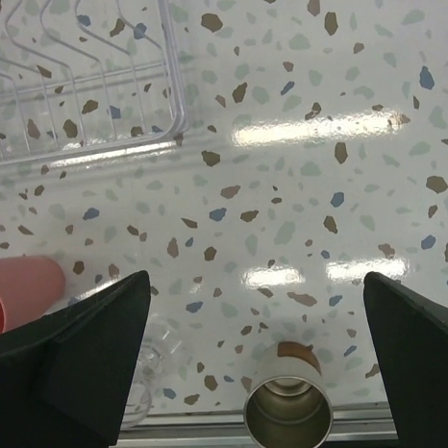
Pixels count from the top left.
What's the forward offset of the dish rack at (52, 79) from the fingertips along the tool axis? about 282 millimeters
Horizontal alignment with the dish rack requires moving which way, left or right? left
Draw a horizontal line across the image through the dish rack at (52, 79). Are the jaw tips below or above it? below
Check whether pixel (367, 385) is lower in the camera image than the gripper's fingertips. yes
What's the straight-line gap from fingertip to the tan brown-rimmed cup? about 288 millimeters
